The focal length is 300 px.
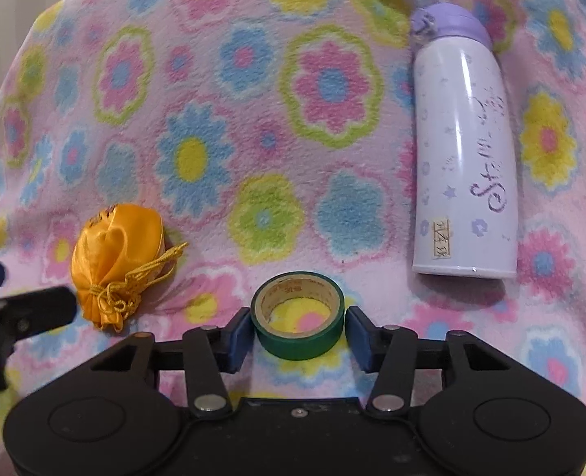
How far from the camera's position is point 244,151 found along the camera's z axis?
0.190 meters

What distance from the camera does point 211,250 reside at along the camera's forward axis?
0.200m

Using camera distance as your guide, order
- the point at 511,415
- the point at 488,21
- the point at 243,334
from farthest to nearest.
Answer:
the point at 488,21
the point at 243,334
the point at 511,415

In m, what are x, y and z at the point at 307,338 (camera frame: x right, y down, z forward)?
(0.006, 0.046, 0.134)

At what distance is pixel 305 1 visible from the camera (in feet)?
0.529

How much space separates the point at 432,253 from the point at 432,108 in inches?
3.36

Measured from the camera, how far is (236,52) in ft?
0.573

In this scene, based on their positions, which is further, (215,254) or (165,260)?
(215,254)

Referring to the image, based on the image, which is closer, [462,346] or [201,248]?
[462,346]

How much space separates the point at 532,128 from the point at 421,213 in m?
0.104

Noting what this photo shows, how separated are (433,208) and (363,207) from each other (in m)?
0.049

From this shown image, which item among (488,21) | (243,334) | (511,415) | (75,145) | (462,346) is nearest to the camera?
(511,415)

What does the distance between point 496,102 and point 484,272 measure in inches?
4.00

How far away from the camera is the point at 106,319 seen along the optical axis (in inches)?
5.78

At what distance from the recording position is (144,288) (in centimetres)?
16.7

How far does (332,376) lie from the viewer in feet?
0.426

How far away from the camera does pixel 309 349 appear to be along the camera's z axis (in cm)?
13.6

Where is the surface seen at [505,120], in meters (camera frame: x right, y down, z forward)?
(0.125, -0.070, 0.138)

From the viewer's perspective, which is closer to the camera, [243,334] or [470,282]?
[243,334]

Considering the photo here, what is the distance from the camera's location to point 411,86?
0.179 m

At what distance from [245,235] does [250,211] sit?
1.6 centimetres

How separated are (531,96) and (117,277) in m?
0.283

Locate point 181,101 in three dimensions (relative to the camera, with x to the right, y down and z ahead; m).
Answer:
(-0.078, -0.095, 0.187)
